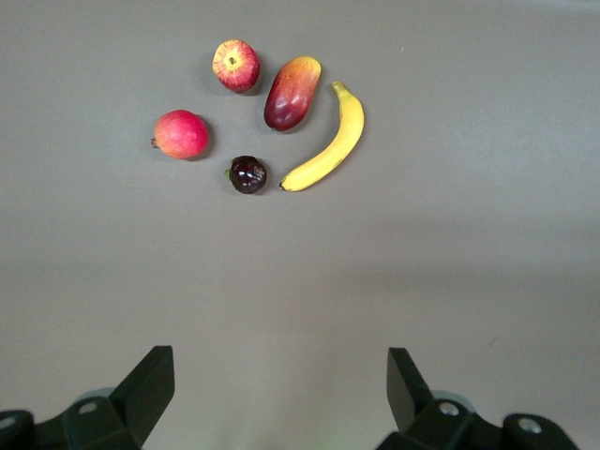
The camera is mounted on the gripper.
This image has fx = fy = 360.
my fingertips and the banana: how far apart? (Unit: m) Reply in plain English.
=> That's about 0.438 m.
